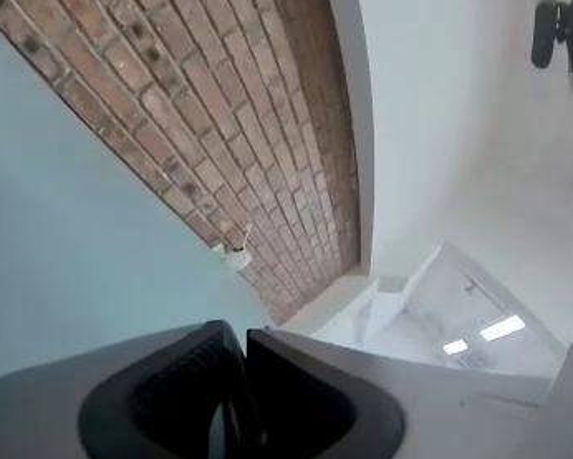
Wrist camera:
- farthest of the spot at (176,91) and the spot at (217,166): spot at (217,166)
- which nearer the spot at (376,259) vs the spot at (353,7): spot at (353,7)
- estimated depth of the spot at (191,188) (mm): 663
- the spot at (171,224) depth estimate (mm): 591
